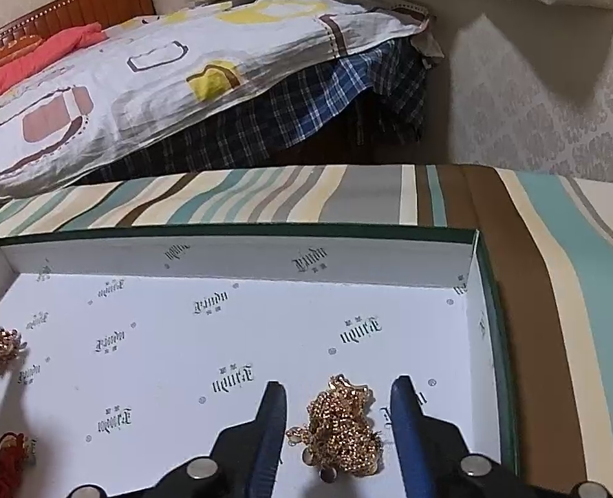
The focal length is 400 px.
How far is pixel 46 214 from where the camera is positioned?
0.349 meters

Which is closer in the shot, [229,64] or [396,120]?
[229,64]

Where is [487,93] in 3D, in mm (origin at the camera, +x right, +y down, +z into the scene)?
(358, -327, 705)

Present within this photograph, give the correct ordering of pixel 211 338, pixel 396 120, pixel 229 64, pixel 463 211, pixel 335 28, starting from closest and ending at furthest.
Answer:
pixel 211 338 → pixel 463 211 → pixel 229 64 → pixel 335 28 → pixel 396 120

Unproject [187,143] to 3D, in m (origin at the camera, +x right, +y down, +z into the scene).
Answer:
(-0.193, -0.174, 0.606)

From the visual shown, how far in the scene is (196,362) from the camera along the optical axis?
0.170 m

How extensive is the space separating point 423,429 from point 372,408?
2.56 inches

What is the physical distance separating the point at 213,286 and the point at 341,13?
711mm

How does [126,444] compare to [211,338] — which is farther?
[211,338]

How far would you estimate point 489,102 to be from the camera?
711mm

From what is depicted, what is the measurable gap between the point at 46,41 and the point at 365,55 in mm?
1900

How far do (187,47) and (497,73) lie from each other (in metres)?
0.589

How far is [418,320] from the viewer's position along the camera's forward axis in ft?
0.558

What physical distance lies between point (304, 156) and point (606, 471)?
2.364 feet

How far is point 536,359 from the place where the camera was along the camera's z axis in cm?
14.2

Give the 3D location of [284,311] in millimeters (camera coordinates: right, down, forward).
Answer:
(-10, 29, 186)

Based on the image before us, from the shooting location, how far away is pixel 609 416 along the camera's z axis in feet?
0.373

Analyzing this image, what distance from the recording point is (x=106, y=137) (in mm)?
523

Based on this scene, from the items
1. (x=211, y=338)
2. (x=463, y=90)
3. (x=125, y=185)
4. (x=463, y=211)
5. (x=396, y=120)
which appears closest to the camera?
(x=211, y=338)

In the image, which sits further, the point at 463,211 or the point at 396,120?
the point at 396,120

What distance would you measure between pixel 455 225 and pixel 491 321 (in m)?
0.095

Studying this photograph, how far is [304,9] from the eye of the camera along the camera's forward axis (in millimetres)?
746

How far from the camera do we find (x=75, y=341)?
0.627ft
